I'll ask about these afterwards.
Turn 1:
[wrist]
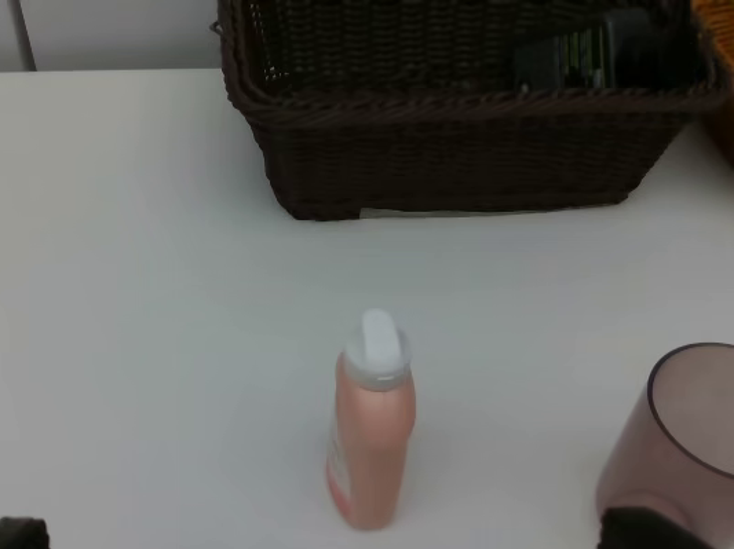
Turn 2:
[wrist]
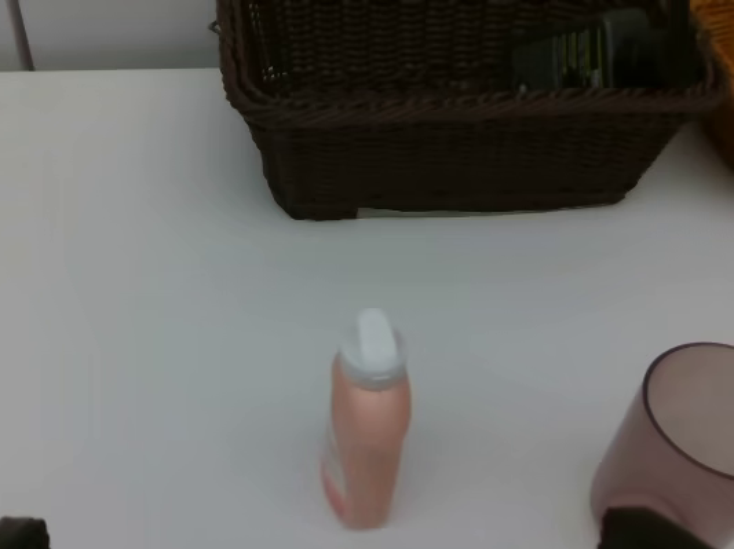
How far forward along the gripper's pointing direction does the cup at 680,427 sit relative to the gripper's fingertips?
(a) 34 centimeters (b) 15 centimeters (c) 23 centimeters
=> (c)
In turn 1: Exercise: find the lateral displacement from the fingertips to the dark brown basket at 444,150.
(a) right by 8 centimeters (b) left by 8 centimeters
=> (a)
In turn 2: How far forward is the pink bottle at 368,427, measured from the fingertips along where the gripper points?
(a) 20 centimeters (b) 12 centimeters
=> (a)
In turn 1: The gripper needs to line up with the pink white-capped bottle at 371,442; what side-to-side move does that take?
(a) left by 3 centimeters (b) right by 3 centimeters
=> (b)
